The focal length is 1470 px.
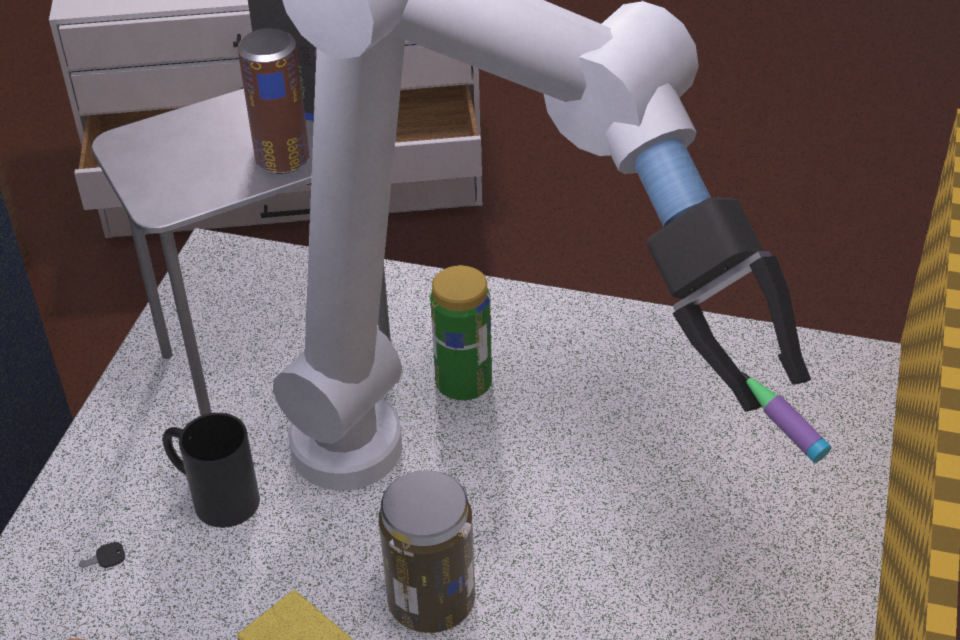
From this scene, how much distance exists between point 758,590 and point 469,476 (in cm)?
31.7

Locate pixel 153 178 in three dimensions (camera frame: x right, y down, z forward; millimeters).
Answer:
(-314, -136, 1411)

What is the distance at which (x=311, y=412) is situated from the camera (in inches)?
57.29

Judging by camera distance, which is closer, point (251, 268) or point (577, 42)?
point (577, 42)

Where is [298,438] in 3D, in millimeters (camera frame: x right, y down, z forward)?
(-188, 123, 1525)

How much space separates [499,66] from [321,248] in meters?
0.26

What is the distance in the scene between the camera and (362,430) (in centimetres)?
149.9

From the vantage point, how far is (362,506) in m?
1.50

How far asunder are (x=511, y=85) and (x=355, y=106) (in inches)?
93.39

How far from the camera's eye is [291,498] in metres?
1.51

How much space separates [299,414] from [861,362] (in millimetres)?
629

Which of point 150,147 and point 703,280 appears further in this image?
point 150,147

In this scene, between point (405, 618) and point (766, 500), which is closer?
point (405, 618)

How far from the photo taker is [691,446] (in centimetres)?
155.1

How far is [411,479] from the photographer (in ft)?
4.38

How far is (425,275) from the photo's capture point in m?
1.76

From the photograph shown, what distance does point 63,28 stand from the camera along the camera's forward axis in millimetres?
2760

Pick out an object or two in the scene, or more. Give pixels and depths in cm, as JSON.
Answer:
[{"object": "can", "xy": [274, 100], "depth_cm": 134.9}]
